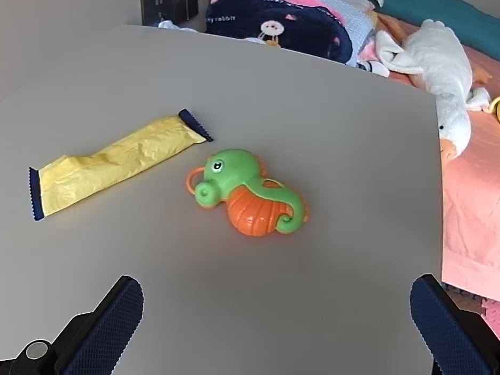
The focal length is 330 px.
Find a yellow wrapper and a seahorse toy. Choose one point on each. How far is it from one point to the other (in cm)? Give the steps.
Yellow wrapper: at (65, 181), depth ≈ 19.1 cm
Seahorse toy: at (260, 205), depth ≈ 19.5 cm
Gap in the image plane ≈ 13.6 cm
Depth gap = 19.5 − 19.1 = 0.4 cm
Distance = √(gap in the image plane² + depth gap²) = √(13.6² + 0.4²) = 13.6 cm
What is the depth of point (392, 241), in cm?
21.5
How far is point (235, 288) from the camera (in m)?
0.18
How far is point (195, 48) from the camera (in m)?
0.39
